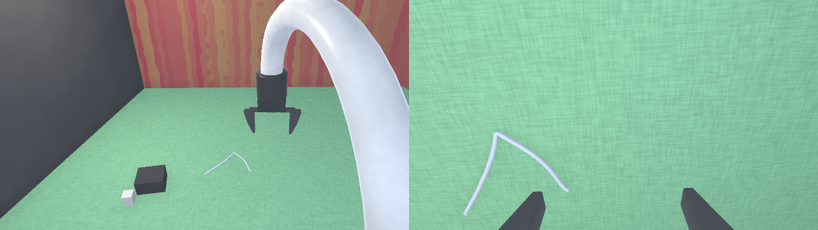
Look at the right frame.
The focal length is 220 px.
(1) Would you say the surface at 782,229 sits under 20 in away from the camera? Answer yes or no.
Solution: Yes.
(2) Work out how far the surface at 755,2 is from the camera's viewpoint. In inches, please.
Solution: Roughly 6.5 in.
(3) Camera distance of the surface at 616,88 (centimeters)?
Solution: Roughly 19.2 cm.
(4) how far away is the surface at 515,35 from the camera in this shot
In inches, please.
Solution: Roughly 6.6 in.
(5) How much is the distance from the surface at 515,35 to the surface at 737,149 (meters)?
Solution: Roughly 0.230 m.
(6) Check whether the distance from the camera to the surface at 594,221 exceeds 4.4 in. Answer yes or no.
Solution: Yes.
